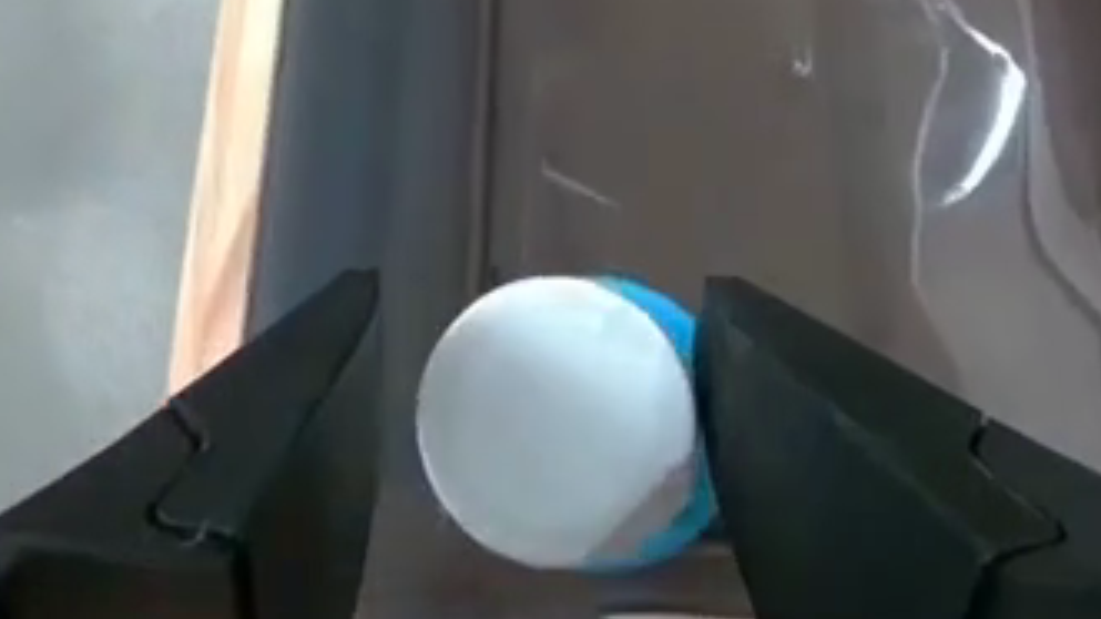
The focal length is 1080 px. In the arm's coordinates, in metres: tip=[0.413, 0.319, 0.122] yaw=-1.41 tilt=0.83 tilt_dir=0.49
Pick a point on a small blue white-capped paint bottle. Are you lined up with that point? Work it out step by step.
Small blue white-capped paint bottle: pixel (573, 427)
Where the gripper would land if it went straight down: (542, 343)
Gap right in the image ≈ 0.003 m
Gap up in the image ≈ -0.010 m
Image right, in the arm's axes = (cos(yaw), sin(yaw)) = (cos(-1.41), sin(-1.41)) = (0.160, -0.987)
Image up, in the arm's axes = (-sin(yaw), cos(yaw)) = (0.987, 0.160)
Move = gap right × image right + gap up × image up = 0.003 × (0.160, -0.987) + (-0.010) × (0.987, 0.160) = (-0.009, -0.005) m
New position = tip + move = (0.413, 0.319) + (-0.009, -0.005) = (0.404, 0.314) m
Distance to move = √((-0.009)² + (-0.005)²) = 0.010 m
Lined up (within 0.02 m)? 0.010 < 0.02, so yes
